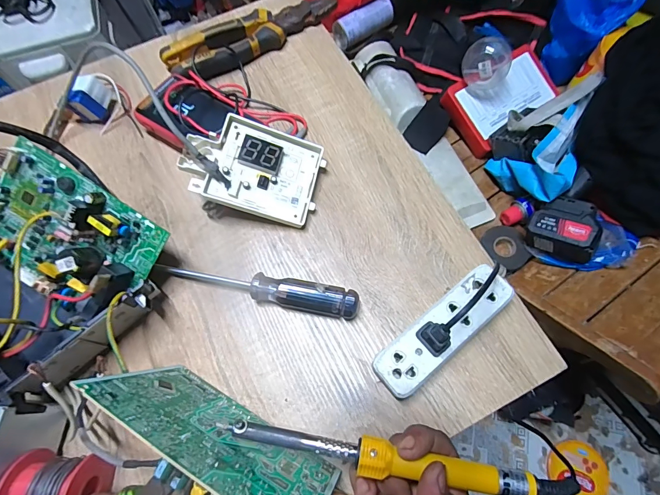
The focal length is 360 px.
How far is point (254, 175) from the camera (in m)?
0.355
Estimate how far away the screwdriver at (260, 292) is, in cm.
34.9
